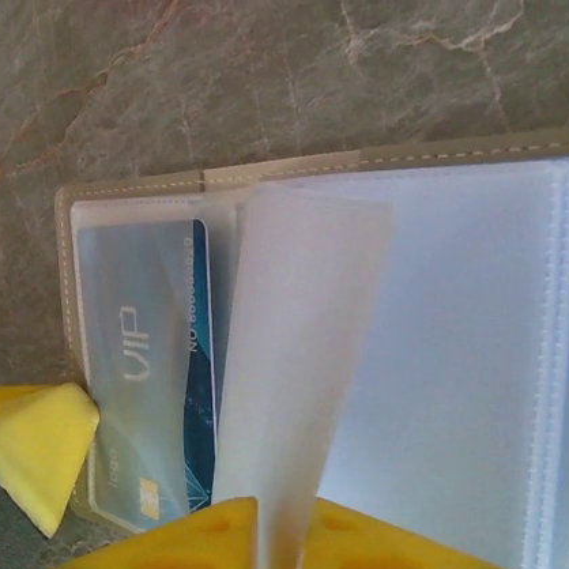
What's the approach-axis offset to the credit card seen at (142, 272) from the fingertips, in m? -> 0.072
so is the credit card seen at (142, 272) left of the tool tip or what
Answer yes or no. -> yes
